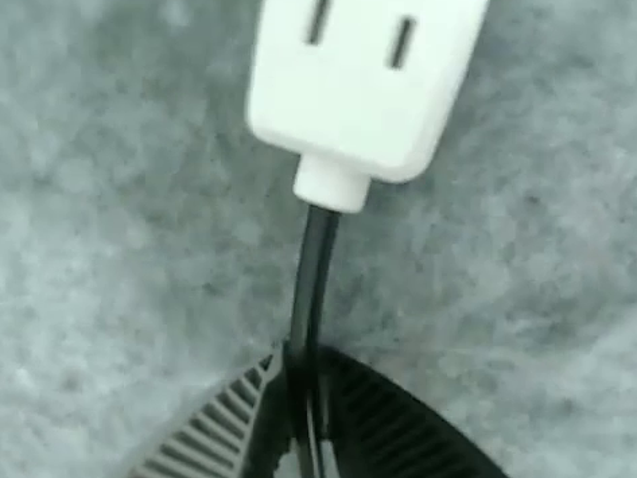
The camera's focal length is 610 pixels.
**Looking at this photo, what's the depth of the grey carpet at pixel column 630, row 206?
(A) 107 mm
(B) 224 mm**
A

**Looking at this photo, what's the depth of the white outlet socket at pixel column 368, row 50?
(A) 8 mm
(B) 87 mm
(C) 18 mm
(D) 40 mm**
B

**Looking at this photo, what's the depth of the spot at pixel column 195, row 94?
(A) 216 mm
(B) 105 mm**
B

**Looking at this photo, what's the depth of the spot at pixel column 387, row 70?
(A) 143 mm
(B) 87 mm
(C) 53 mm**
B

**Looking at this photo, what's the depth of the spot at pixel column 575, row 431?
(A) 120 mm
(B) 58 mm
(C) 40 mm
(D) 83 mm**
A

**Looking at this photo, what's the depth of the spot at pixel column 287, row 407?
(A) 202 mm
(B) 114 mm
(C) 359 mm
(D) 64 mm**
B

